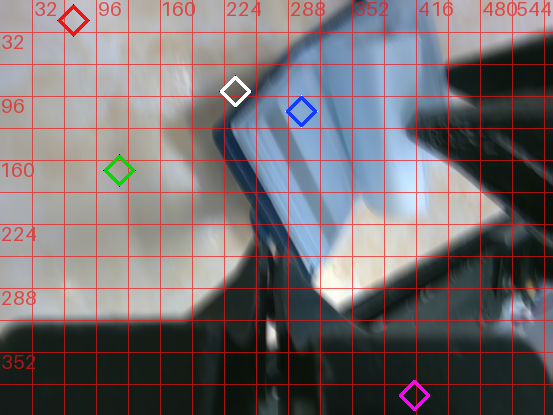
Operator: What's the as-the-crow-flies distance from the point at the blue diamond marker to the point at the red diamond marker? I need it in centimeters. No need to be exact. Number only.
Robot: 10
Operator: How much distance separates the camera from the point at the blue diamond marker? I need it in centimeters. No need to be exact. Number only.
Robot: 18
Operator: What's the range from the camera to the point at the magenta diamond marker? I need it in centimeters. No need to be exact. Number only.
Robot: 3
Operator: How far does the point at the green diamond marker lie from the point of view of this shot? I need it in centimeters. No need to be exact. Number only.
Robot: 16
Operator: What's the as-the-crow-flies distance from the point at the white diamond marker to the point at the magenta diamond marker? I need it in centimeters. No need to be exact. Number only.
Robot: 17
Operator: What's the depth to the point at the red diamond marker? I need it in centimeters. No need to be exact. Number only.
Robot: 13
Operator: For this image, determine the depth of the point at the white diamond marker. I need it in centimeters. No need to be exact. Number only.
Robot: 18
